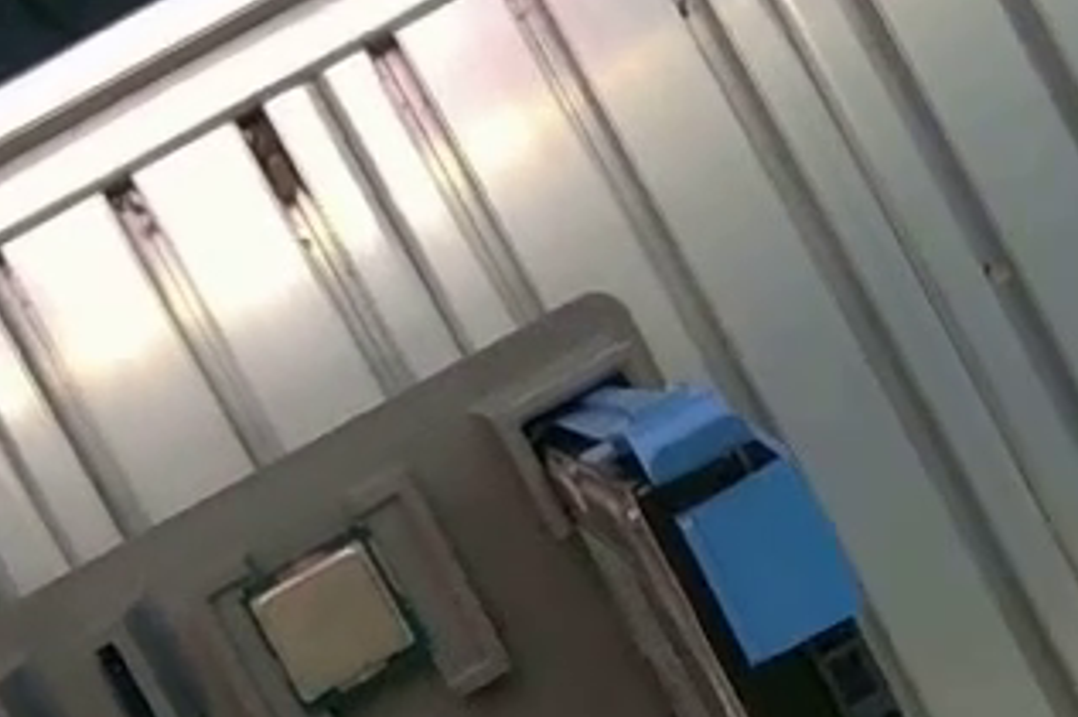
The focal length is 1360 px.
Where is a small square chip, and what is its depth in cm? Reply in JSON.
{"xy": [332, 619], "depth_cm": 34.2}
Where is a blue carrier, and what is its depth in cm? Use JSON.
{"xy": [762, 544], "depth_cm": 20.6}
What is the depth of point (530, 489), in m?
0.341
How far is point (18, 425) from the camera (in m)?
0.361
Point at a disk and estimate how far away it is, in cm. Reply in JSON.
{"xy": [643, 565], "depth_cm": 23.1}
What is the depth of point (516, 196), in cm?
36.4
